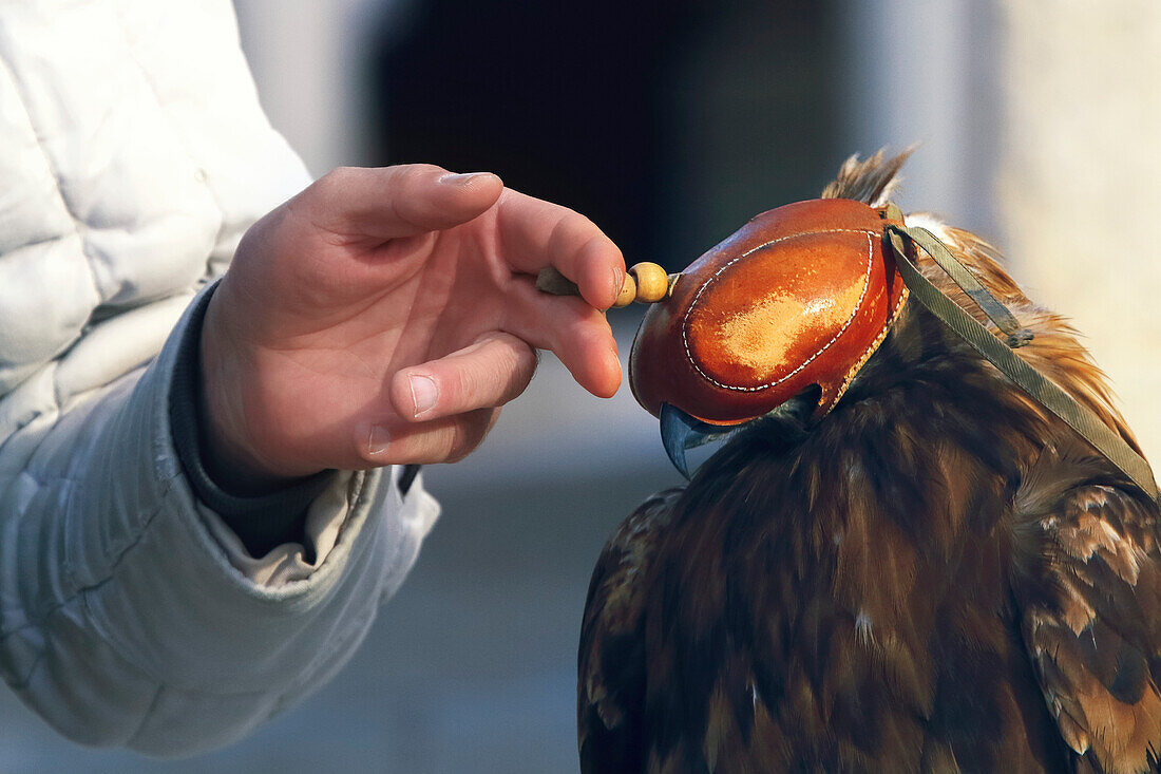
the orange leather hood at pixel (x=771, y=315) estimated length - 10.0 cm.
the orange leather hood at pixel (x=771, y=315) grip opening - 6.2 cm.
the orange leather hood at pixel (x=771, y=315) z distance from camera - 49.9 cm.
